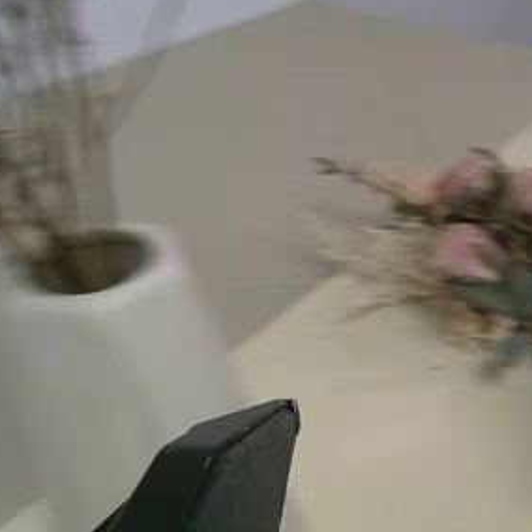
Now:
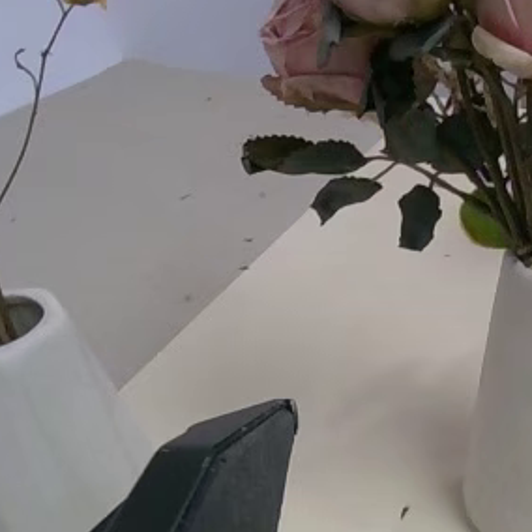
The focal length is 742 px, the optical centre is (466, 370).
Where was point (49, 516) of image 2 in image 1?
hidden
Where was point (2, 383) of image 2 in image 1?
[92, 337]
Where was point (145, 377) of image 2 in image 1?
[270, 335]
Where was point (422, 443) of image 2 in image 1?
out of view
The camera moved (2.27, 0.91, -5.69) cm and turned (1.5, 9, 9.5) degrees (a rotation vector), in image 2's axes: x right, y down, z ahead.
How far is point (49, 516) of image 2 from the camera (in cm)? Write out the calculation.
Match in image 1: hidden, so can't triangulate
Depth by eye ~ 23.2 cm
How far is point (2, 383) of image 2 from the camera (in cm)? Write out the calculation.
Match in image 1: (92, 337)
Lens distortion: too large to triangulate
Depth by eye ~ 20.7 cm
